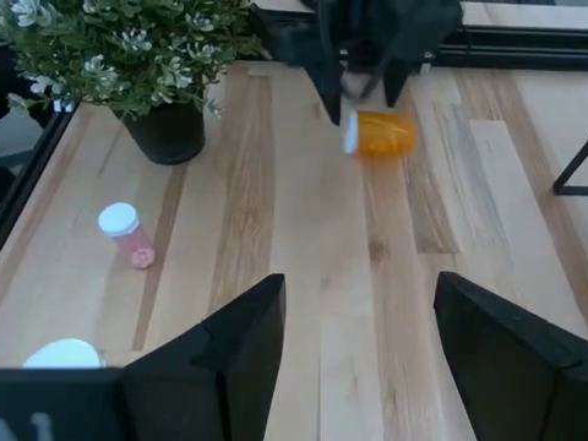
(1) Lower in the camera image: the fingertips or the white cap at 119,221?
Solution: The fingertips are lower in the camera image.
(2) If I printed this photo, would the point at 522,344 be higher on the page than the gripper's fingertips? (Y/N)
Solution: N.
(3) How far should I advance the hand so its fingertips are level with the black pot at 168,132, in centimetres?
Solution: Estimated 27.3 centimetres.
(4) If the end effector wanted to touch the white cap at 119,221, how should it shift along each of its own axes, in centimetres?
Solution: It's 16.3 centimetres left, 4.5 centimetres down and 17.6 centimetres forward in the gripper's frame.
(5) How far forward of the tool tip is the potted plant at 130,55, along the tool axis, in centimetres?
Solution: I'd say 20.7 centimetres.
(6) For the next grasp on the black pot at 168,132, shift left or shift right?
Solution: I'd say left.
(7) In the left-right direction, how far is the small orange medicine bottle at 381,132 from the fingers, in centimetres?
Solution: Probably 4.4 centimetres right.
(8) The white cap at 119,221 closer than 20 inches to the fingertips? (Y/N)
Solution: Y.
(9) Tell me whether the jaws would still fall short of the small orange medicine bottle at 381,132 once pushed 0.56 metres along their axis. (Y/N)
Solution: N.
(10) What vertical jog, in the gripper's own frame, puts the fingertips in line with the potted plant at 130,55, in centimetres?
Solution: Shift 6.9 centimetres up.
